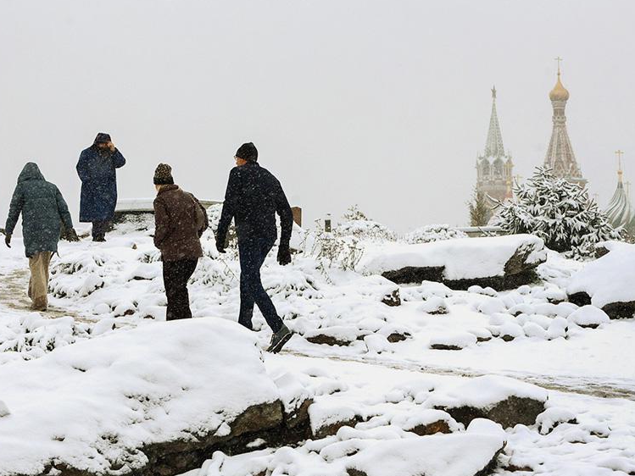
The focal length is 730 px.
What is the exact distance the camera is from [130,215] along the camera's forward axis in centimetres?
1809

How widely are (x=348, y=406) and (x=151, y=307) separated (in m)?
5.05

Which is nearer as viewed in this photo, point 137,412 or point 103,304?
point 137,412

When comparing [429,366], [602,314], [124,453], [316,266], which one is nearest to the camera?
[124,453]

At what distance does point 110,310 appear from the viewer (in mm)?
9965

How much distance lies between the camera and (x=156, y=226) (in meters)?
7.57

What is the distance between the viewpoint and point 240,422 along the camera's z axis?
4.89 metres

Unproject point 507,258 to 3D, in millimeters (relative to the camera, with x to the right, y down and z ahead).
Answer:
(2866, 314, 10814)

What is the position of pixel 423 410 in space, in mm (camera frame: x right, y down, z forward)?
(752, 1225, 5080)

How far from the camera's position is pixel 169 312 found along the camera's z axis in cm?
783

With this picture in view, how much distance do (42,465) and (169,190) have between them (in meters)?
4.16

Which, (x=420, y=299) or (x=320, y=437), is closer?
(x=320, y=437)

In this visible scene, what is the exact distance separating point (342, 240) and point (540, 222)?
4.84 m

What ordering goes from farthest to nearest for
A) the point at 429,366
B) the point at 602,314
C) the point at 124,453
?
1. the point at 602,314
2. the point at 429,366
3. the point at 124,453

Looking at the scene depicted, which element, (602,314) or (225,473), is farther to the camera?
(602,314)

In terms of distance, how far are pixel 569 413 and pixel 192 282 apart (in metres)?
6.70

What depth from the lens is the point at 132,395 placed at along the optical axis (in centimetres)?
480

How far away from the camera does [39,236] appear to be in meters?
9.67

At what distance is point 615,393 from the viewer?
614 centimetres

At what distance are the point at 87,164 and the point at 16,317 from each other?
5959 millimetres

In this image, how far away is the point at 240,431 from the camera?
4896mm

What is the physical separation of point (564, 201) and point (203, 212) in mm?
9421

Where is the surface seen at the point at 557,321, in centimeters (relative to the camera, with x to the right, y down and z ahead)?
(296, 103, 878)
